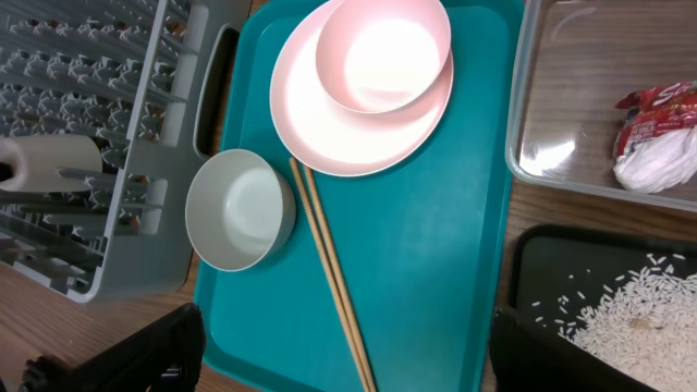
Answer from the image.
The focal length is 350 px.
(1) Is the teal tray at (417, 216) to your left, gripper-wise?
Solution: Nope.
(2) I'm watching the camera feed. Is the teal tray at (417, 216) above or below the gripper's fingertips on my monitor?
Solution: Above.
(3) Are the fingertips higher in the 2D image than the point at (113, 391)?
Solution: Yep.
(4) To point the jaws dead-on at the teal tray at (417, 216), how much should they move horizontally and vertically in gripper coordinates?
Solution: 6.5 centimetres right, then 8.3 centimetres down.
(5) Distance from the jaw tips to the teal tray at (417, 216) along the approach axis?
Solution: Approx. 21.8 centimetres.
